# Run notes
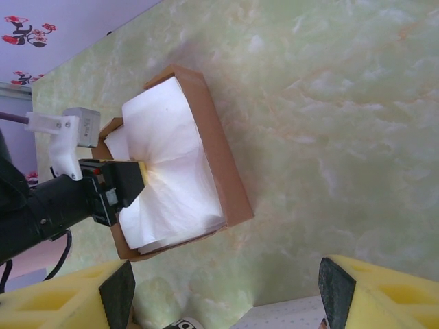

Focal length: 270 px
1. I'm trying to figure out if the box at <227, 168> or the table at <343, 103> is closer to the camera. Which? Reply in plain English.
Of the box at <227, 168> and the table at <343, 103>, the one in front from the camera's view is the table.
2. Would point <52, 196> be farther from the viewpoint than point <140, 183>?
nope
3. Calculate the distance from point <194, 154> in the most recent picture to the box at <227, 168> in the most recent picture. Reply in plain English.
distance from point <194, 154> in the most recent picture to the box at <227, 168> in the most recent picture is roughly 4.9 centimetres
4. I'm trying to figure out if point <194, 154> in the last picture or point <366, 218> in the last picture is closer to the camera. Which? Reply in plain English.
From the camera's viewpoint, the closer of point <194, 154> in the last picture and point <366, 218> in the last picture is point <366, 218> in the last picture.
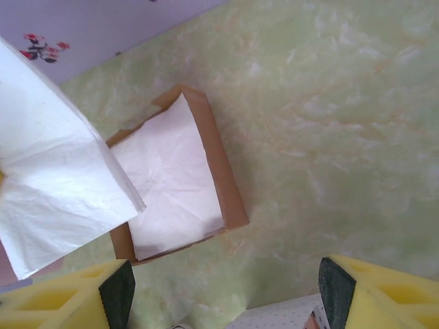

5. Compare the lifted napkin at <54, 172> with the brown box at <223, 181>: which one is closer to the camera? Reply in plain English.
Of the lifted napkin at <54, 172> and the brown box at <223, 181>, the one in front from the camera's view is the lifted napkin.
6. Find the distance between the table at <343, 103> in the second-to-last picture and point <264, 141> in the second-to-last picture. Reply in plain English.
Straight-line distance, the table at <343, 103> in the second-to-last picture to point <264, 141> in the second-to-last picture: 9.3 centimetres.
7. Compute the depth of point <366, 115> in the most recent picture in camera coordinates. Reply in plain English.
Point <366, 115> in the most recent picture is at a depth of 28.8 centimetres.
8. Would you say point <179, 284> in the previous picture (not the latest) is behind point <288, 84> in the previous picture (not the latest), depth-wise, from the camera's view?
yep
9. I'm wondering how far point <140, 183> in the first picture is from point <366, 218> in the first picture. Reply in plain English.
The segment joining point <366, 218> in the first picture and point <140, 183> in the first picture has a length of 26.0 centimetres.
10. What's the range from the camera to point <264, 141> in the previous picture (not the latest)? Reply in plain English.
The depth of point <264, 141> in the previous picture (not the latest) is 31.4 centimetres.
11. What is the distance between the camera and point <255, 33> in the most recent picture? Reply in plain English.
Point <255, 33> in the most recent picture sits 36.4 centimetres from the camera.
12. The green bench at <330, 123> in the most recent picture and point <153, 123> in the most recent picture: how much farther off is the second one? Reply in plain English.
From the camera, point <153, 123> in the most recent picture is more distant than the green bench at <330, 123> in the most recent picture by 11.7 centimetres.
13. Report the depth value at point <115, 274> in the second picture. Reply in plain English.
Looking through the camera, point <115, 274> in the second picture is about 8.0 centimetres away.
